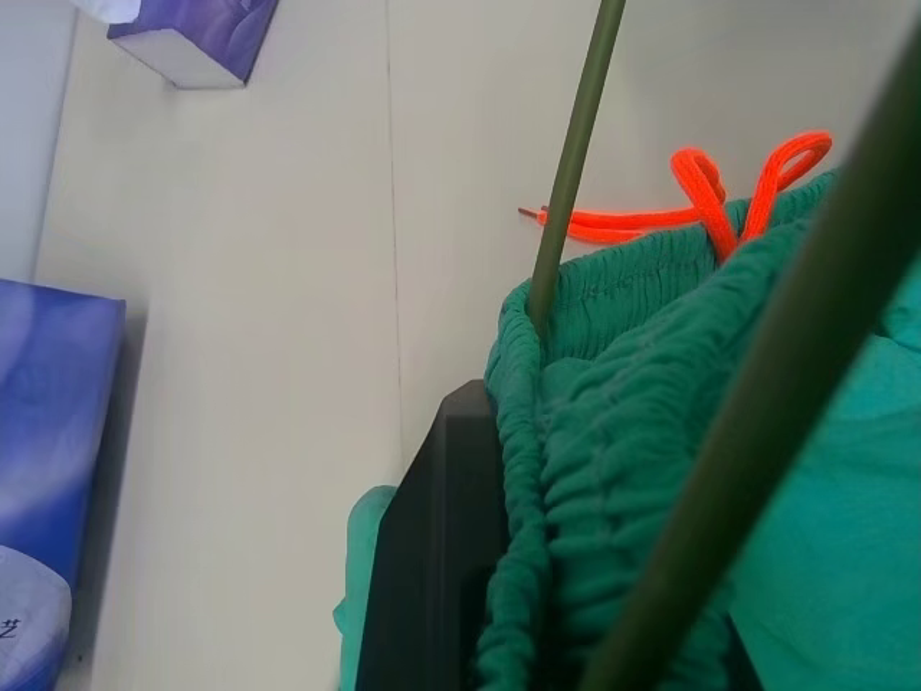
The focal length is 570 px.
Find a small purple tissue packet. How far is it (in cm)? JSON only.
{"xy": [203, 43], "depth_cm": 35.9}
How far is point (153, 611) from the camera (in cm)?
32.0
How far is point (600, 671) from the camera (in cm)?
6.2
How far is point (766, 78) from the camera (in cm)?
22.1
